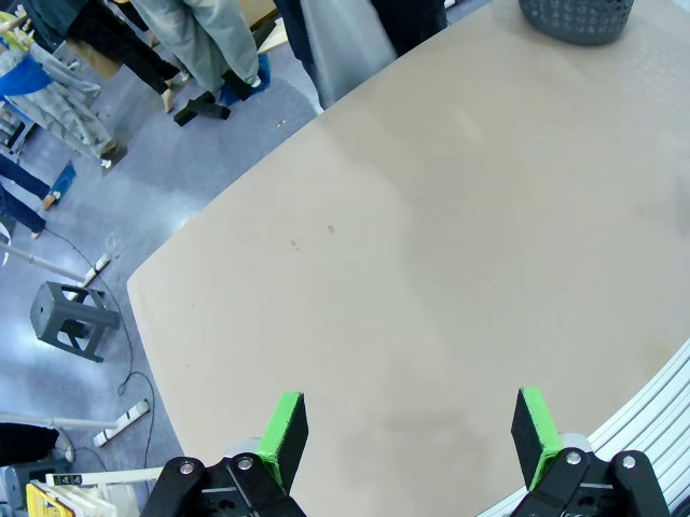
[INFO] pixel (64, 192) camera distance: 2577 mm
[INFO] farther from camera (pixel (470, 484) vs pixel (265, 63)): pixel (265, 63)
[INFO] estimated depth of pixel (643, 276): 364 mm
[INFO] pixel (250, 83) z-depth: 1984 mm
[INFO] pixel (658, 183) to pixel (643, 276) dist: 132 mm
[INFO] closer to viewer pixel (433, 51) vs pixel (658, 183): pixel (658, 183)
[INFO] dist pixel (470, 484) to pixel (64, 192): 3383 mm
